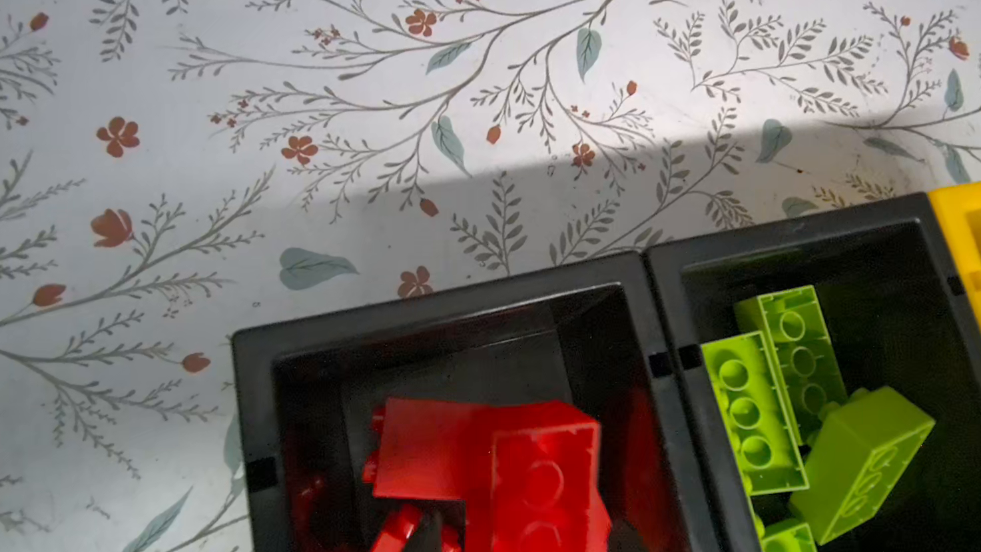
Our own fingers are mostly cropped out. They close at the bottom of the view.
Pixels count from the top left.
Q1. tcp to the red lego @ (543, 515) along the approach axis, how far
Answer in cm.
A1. Around 3.1cm

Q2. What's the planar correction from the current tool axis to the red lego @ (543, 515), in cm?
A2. 0.7cm to the right / 3.2cm down

